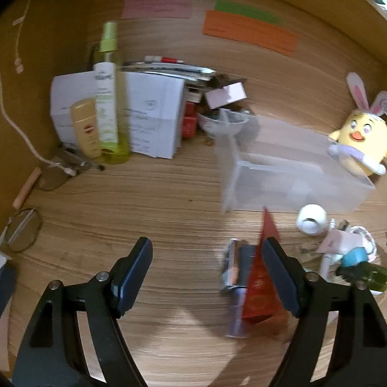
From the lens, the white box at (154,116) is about 24.1 cm away.
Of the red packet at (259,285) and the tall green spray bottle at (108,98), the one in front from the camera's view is the red packet.
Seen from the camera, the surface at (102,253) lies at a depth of 16.7 cm.
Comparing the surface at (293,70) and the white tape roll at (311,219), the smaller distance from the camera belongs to the white tape roll at (311,219).
